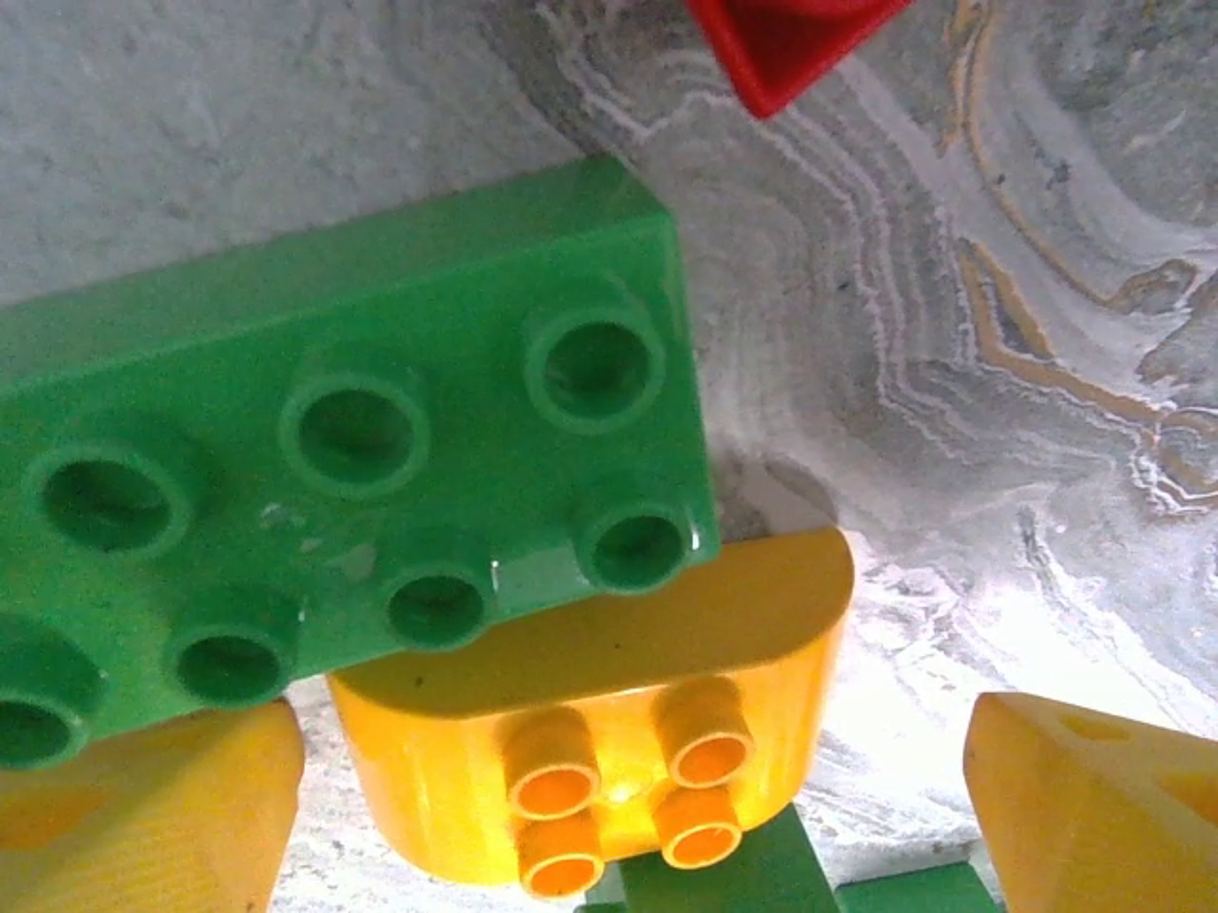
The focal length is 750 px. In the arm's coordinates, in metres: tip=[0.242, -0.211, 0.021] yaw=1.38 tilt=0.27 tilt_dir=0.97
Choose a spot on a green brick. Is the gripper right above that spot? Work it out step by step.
Green brick: at (408, 428)
Going straight down, the gripper lands at: (628, 738)
Gap right in the image ≈ -0.018 m
Gap up in the image ≈ 0.053 m
Image right, in the arm's axes = (cos(yaw), sin(yaw)) = (cos(1.38), sin(1.38)) = (0.190, 0.982)
Image up, in the arm's axes = (-sin(yaw), cos(yaw)) = (-0.982, 0.190)
Move = gap right · image right + gap up · image up = -0.018 · (0.190, 0.982) + 0.053 · (-0.982, 0.190) = (-0.055, -0.008) m
New position = tip + move = (0.242, -0.211) + (-0.055, -0.008) = (0.187, -0.219) m
Length of the move = √((-0.055)² + (-0.008)²) = 0.056 m
Lined up (within 0.02 m)? 0.056 ≥ 0.02, so no
